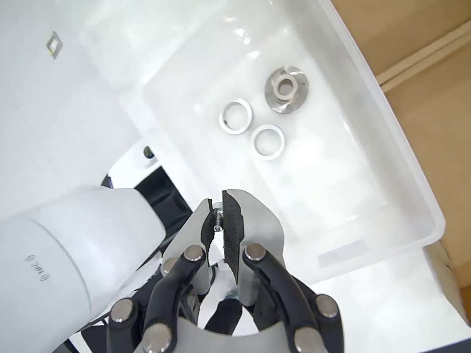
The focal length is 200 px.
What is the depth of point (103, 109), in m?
1.11
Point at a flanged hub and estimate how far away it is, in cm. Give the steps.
Location: (286, 89)
Endpoints: (268, 78), (304, 101)
Apparent size = √((304 - 268)² + (101 - 78)²) = 43 px
Real size ≈ 5.6 cm
Distance from the camera = focal length × real size / apparent size = 200 × 5.6 / 43 = 26.0 cm
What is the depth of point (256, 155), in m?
0.30
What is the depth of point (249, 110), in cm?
27.3
